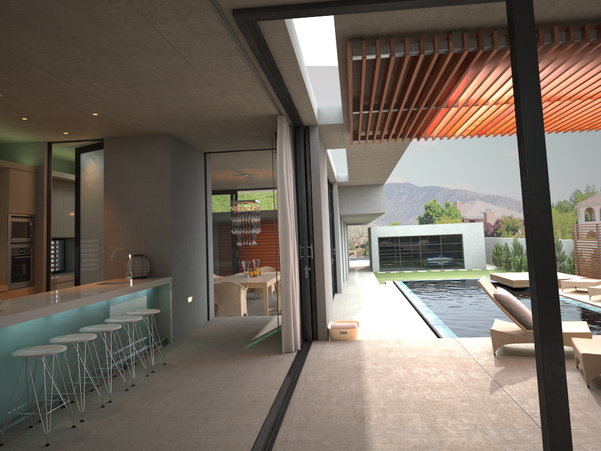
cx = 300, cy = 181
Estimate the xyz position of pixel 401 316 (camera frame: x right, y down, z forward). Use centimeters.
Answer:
(206, 275, 1056)

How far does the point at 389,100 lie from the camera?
5799 millimetres

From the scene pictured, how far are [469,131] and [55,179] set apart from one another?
21.7 feet

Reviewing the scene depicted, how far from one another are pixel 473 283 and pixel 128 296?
12.7 metres

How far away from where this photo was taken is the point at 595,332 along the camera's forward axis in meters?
8.31

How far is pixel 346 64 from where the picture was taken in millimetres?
4763

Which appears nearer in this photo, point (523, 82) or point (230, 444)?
point (523, 82)

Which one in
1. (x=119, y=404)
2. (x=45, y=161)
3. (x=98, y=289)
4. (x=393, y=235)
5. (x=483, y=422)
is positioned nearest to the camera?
(x=483, y=422)

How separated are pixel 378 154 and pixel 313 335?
4380 millimetres

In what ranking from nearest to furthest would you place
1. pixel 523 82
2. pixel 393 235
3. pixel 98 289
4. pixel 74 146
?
pixel 523 82 < pixel 98 289 < pixel 74 146 < pixel 393 235

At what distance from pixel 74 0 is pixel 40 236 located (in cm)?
525

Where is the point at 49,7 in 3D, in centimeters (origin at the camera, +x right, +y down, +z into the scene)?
(-164, -114, 339)

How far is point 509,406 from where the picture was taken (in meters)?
4.16

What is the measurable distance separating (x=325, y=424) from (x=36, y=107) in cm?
456

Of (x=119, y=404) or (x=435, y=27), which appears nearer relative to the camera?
(x=435, y=27)

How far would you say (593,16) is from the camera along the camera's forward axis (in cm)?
389

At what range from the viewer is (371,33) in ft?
13.3

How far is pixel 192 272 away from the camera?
828cm

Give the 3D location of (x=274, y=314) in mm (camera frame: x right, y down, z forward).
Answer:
(-560, 2906, 11379)

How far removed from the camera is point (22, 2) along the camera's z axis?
3.30 meters

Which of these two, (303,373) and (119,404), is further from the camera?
(303,373)

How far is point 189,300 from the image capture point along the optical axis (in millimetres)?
8031

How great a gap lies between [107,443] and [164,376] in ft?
5.72
